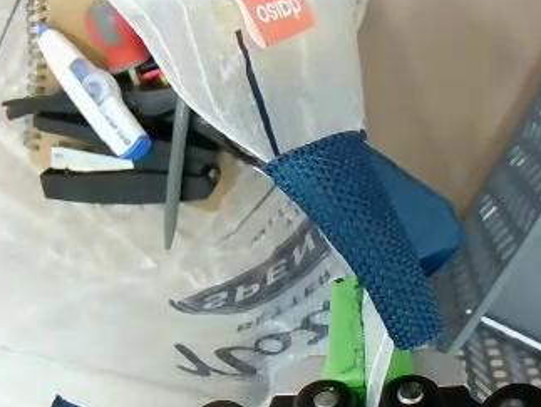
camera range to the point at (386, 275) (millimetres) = 123
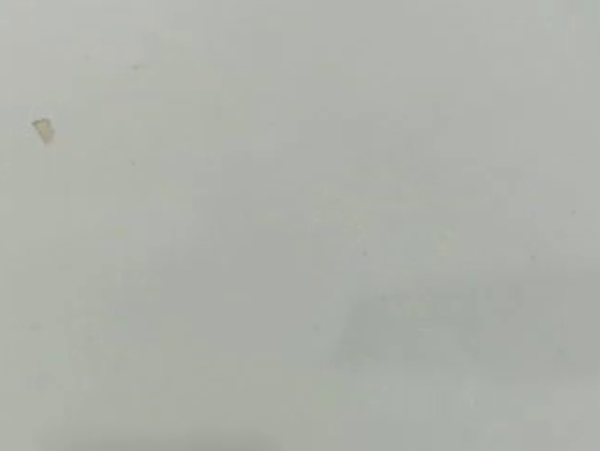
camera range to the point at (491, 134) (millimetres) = 278
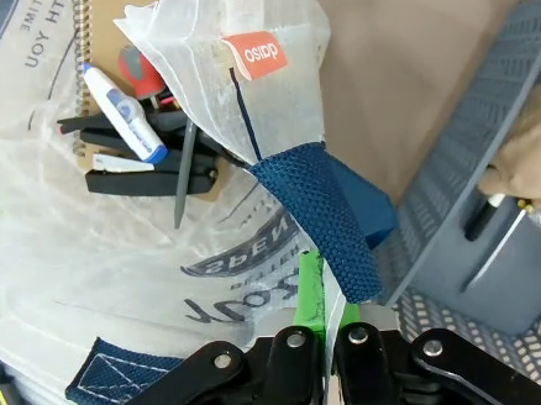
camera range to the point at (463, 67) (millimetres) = 347
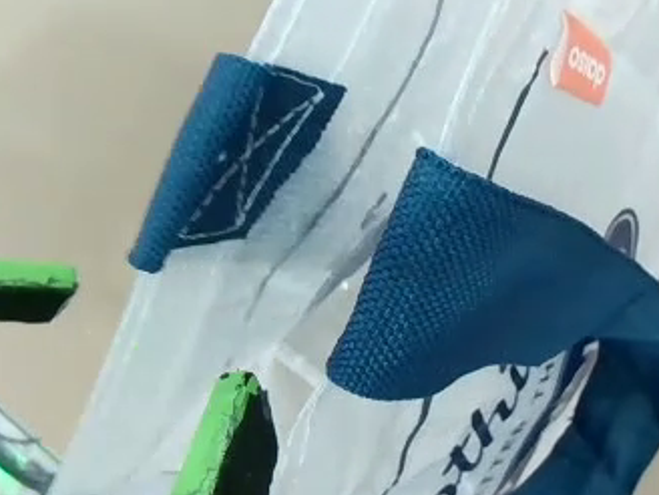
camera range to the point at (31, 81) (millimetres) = 474
